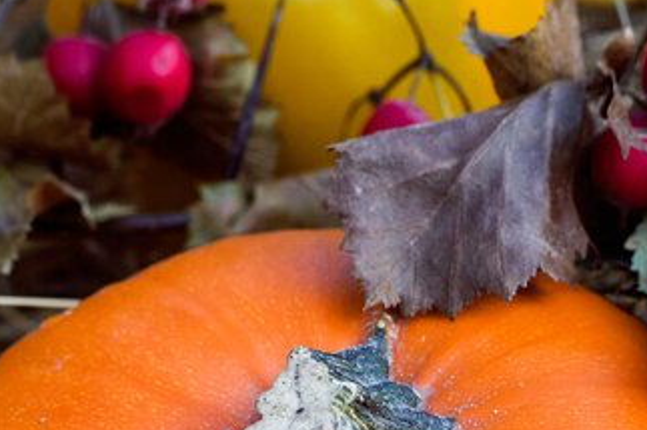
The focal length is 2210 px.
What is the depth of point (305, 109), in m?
0.487
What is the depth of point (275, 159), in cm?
48.6
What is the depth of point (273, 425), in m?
0.330
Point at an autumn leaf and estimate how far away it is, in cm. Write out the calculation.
Pixel: (465, 203)
Edges: (351, 253), (583, 143)
Size in pixels = √((583 − 351)² + (253 − 143)²) = 257 px
Actual size ≈ 4.4 cm
Depth = focal length × actual size ÷ size in pixels = 2210 × 4.4 ÷ 257 = 37.8 cm
